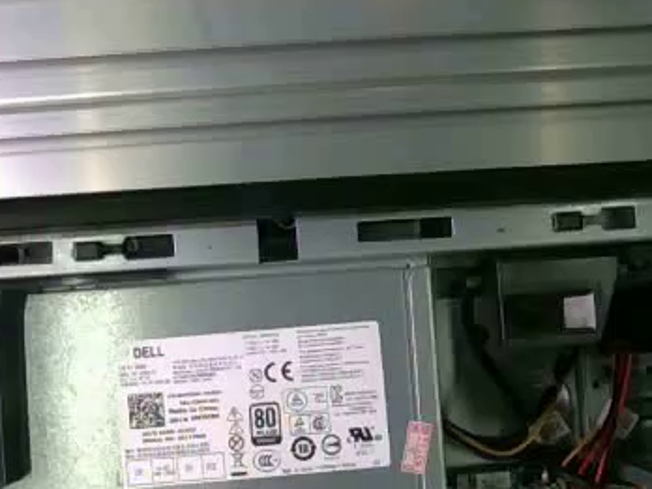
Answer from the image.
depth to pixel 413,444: 8 inches
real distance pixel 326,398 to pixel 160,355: 2 inches
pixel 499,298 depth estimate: 9 inches
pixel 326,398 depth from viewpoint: 8 inches
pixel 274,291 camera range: 8 inches
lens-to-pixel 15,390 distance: 8 inches
